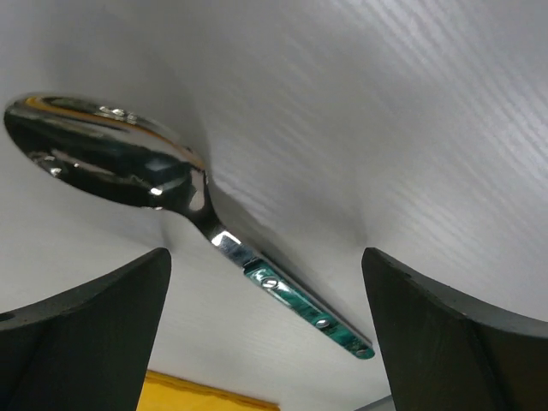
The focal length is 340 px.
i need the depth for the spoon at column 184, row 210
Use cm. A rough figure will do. Somewhere near 12 centimetres.
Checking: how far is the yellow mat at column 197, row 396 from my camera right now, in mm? It's roughly 243 millimetres from the lens.
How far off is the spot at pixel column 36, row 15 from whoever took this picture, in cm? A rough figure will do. Approximately 9 centimetres.
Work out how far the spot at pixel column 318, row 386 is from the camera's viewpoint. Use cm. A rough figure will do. Looks like 25 centimetres.
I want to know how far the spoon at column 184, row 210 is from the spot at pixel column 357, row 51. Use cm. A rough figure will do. Estimated: 8 centimetres.
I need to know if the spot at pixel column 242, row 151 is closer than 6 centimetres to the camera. No.
